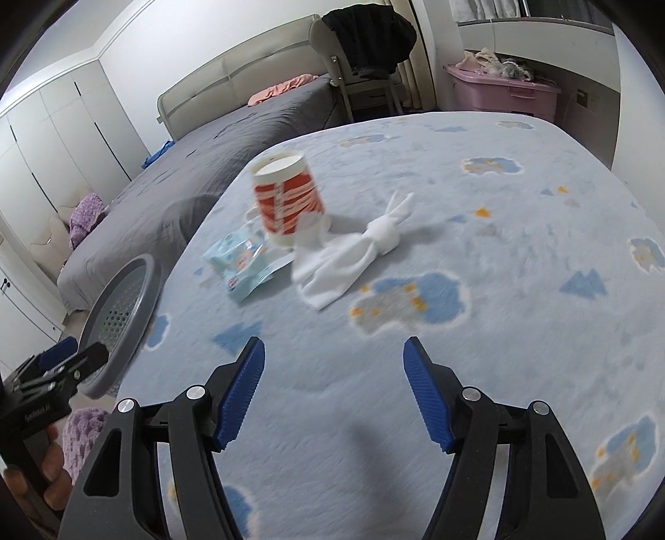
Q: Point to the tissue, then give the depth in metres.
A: [353, 258], 0.20 m
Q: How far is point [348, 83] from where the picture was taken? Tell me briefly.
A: Estimated at 1.19 m.
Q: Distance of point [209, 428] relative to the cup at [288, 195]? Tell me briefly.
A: Looks like 0.20 m.
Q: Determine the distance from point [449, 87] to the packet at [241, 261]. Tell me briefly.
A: About 1.74 m apart.
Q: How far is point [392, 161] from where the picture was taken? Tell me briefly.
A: 0.32 m or so.
